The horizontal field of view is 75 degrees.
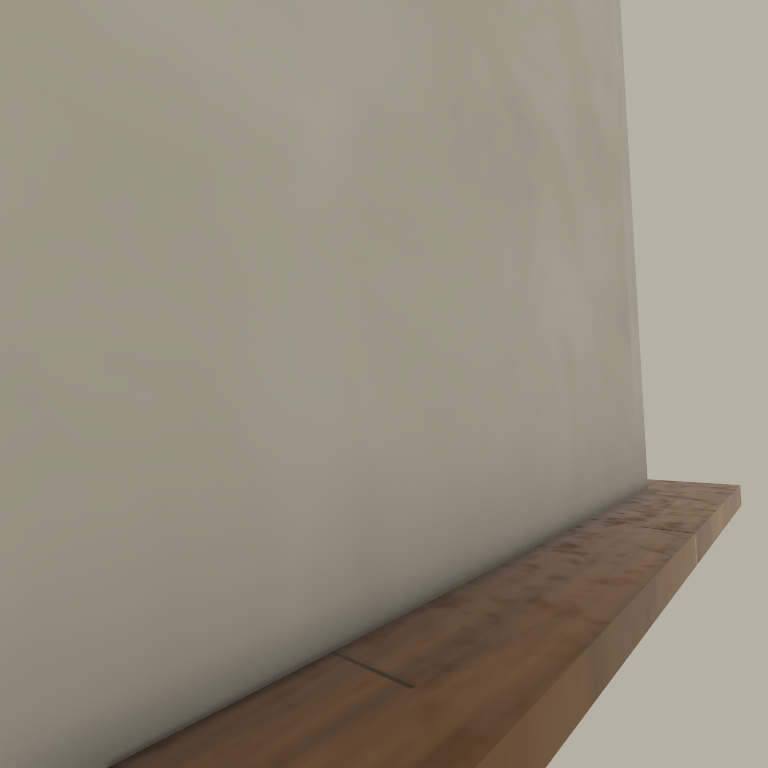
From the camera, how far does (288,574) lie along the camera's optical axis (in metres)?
0.403

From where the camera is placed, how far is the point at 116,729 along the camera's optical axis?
30.1cm

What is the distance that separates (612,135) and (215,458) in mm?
1233

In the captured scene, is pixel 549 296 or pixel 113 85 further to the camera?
pixel 549 296

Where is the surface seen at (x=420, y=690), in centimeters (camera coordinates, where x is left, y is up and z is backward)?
(-2.7, -22.9, -36.9)

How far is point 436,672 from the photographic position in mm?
394

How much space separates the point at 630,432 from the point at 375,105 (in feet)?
3.091

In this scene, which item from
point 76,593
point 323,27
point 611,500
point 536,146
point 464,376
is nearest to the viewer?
point 76,593

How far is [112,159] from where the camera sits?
12.55 inches

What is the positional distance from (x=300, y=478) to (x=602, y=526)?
649mm

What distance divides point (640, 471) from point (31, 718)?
48.12 inches

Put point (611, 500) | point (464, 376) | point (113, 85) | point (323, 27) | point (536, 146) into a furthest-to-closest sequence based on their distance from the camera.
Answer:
point (611, 500) → point (536, 146) → point (464, 376) → point (323, 27) → point (113, 85)

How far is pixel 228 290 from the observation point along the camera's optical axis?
1.236 ft

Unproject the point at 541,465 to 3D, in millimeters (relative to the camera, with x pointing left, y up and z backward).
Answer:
(-247, -128, -775)

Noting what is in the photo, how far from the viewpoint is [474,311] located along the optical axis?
25.54 inches

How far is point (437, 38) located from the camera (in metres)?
0.620

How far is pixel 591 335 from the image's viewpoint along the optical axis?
0.983 meters

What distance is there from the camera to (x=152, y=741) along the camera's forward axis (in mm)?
317

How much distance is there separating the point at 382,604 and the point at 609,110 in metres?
1.222

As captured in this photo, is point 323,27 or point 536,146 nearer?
point 323,27

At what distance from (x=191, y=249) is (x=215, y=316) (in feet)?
0.164

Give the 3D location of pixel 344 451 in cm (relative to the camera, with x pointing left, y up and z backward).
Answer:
(3.7, -6.3, -45.8)

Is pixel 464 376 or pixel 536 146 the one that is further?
pixel 536 146
